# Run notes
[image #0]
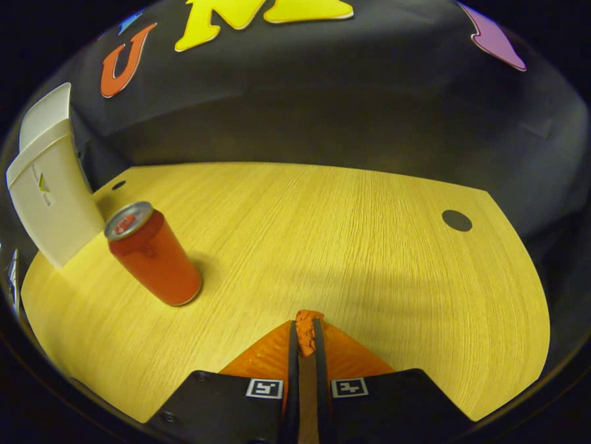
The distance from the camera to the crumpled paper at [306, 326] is 115 millimeters.
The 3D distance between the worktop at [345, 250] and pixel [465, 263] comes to 164 millimeters.
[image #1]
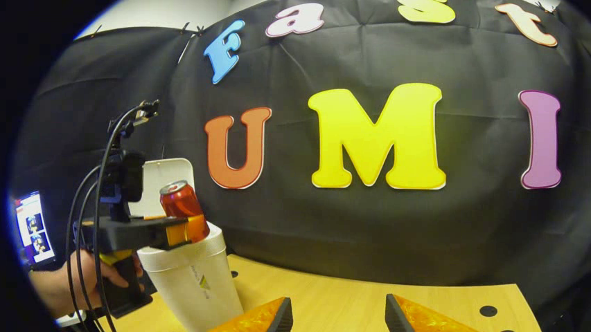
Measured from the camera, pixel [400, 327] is 80 millimeters away.
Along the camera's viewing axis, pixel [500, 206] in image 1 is 367 millimeters out.
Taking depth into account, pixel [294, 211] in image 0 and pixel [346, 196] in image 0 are 94 millimeters apart.
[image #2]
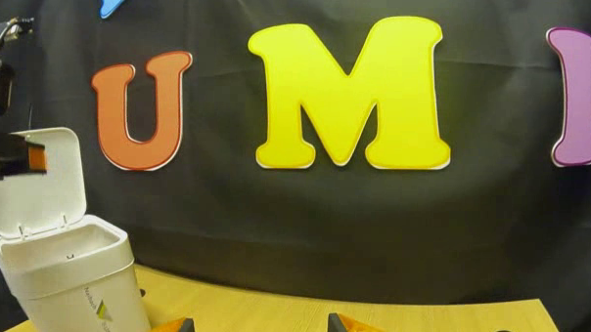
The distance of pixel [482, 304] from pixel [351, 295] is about 327 millimeters.
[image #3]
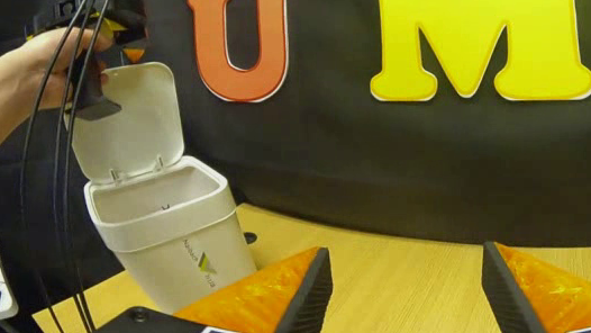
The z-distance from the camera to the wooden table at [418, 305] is 548 millimeters.
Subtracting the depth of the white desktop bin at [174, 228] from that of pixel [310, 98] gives 243 millimeters.
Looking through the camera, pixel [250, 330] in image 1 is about 86 millimeters away.
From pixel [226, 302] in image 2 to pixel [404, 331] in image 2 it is 405 millimeters.
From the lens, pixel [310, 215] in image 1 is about 637 millimeters away.
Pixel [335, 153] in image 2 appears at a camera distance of 563 millimeters.
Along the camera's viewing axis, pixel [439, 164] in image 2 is 514 millimeters out.
